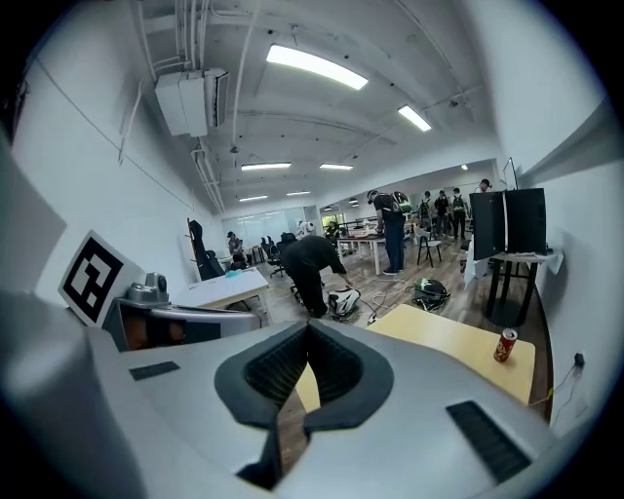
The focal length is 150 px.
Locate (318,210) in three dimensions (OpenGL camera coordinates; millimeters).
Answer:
(384, 1442, -5859)

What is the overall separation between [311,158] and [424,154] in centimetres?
362.3

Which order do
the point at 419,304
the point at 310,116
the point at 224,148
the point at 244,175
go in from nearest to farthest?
the point at 419,304 → the point at 310,116 → the point at 224,148 → the point at 244,175

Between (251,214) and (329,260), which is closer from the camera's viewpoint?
(329,260)

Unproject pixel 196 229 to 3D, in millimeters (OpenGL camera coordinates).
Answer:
(-1763, 252, -1983)

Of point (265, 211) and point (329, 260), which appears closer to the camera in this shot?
point (329, 260)

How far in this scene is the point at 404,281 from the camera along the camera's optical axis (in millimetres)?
2202

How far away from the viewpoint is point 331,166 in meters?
4.014

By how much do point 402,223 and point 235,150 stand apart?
3282mm

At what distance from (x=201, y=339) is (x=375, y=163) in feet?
19.462

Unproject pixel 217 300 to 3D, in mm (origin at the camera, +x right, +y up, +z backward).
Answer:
(-765, -465, -1086)

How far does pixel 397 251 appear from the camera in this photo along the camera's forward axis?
2.404 metres

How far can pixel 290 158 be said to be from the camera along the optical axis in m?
4.548

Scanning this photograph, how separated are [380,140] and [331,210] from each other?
315.2 centimetres

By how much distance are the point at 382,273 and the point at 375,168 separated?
394.1 centimetres

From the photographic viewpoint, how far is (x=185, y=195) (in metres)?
2.403

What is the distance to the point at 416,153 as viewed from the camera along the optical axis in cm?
332.9

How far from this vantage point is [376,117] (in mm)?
2620

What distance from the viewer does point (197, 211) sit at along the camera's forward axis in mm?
3183

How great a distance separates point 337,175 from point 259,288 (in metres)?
5.964

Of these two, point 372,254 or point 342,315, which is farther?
point 372,254

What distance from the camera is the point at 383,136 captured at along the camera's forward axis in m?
3.462

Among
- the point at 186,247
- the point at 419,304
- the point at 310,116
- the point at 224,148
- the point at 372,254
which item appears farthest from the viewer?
the point at 372,254
